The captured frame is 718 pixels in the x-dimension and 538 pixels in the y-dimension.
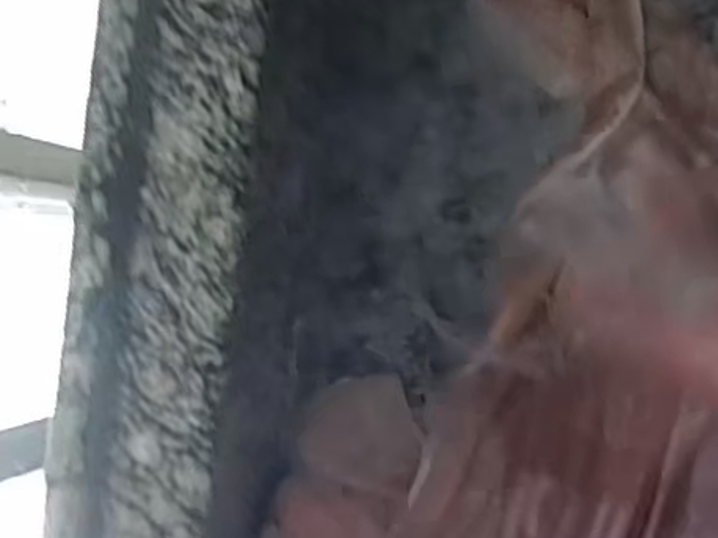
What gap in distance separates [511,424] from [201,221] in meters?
0.203

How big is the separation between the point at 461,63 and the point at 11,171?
0.750 feet

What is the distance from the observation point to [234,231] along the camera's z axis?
38.6 centimetres

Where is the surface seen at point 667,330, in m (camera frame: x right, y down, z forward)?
(0.149, 0.029, 0.459)

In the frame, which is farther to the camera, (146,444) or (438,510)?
(438,510)

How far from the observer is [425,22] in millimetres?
540

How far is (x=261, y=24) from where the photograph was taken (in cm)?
38.4

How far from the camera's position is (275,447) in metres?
0.534

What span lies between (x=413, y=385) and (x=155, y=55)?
0.741 ft

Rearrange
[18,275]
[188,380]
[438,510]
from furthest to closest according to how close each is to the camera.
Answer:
1. [438,510]
2. [18,275]
3. [188,380]

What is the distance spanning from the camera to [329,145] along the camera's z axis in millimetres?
536

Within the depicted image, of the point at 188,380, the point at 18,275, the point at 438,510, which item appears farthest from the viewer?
the point at 438,510

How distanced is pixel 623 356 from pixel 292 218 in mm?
180

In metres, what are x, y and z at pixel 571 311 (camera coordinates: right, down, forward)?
(0.104, 0.020, 0.474)

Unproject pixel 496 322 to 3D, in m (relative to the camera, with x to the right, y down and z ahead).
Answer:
(0.069, 0.027, 0.490)

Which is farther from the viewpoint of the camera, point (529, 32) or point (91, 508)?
point (529, 32)

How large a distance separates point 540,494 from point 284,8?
25.7 cm

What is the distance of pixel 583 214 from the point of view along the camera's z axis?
1.615ft

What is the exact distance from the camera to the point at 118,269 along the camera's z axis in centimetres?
38.5

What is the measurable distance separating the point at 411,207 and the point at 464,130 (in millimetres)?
49

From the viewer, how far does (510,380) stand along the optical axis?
50.4 centimetres

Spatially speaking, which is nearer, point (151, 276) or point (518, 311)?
point (151, 276)

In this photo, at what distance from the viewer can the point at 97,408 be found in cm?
38.5
